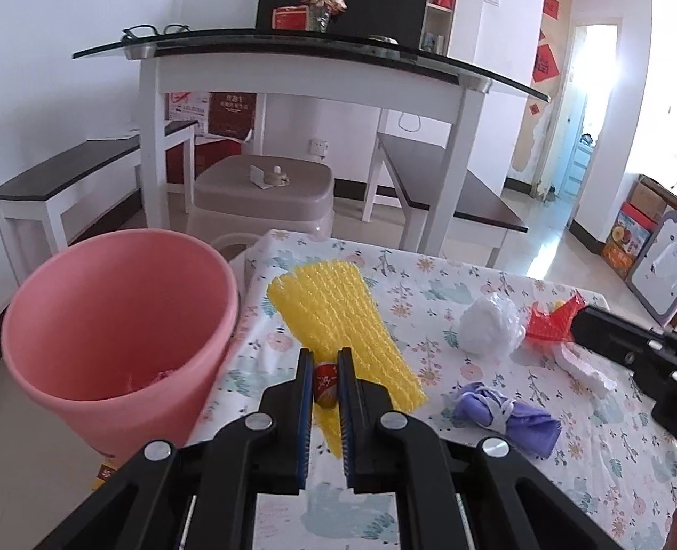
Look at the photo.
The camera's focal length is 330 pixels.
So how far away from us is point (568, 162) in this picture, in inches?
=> Maybe 119.7 inches.
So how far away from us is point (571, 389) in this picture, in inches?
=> Maybe 10.6 inches.
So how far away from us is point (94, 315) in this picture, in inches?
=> Maybe 11.4 inches.
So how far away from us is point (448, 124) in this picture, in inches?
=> Maybe 60.8 inches.
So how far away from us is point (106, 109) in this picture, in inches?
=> Maybe 38.3 inches.
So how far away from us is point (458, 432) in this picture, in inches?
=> Maybe 8.8 inches.
